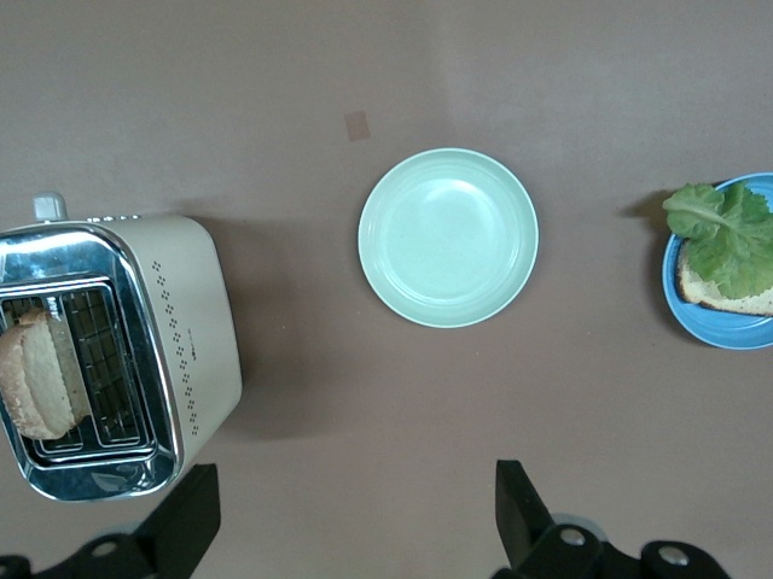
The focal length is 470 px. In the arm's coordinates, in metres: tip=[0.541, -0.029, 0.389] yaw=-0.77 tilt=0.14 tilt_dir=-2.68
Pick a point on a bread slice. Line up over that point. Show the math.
Bread slice: pixel (35, 374)
Going straight down, the gripper lands at: (396, 275)
Gap right in the image ≈ -0.274 m
Gap up in the image ≈ -0.036 m
Image right, in the arm's axes = (cos(yaw), sin(yaw)) = (cos(-0.77), sin(-0.77)) = (0.718, -0.696)
Image up, in the arm's axes = (-sin(yaw), cos(yaw)) = (0.696, 0.718)
Move = gap right × image right + gap up × image up = -0.274 × (0.718, -0.696) + (-0.036) × (0.696, 0.718) = (-0.222, 0.165) m
New position = tip + move = (0.541, -0.029) + (-0.222, 0.165) = (0.319, 0.136) m
Distance to move = √((-0.222)² + 0.165²) = 0.277 m
Lined up before moving (within 0.02 m)? 0.277 ≥ 0.02, so no
